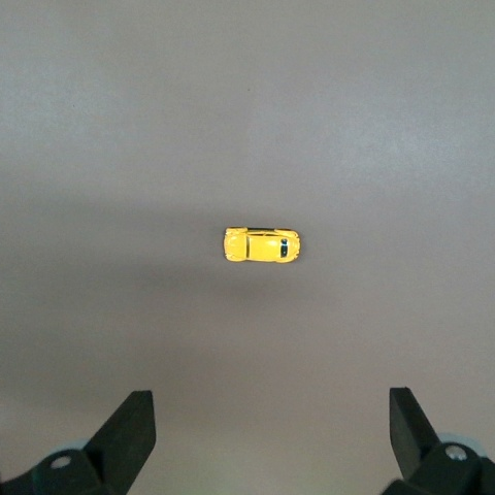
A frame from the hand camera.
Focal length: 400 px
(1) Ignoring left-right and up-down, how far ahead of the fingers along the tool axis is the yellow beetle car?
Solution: 0.374 m
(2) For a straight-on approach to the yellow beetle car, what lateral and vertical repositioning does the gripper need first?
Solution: left by 0.057 m, up by 0.022 m
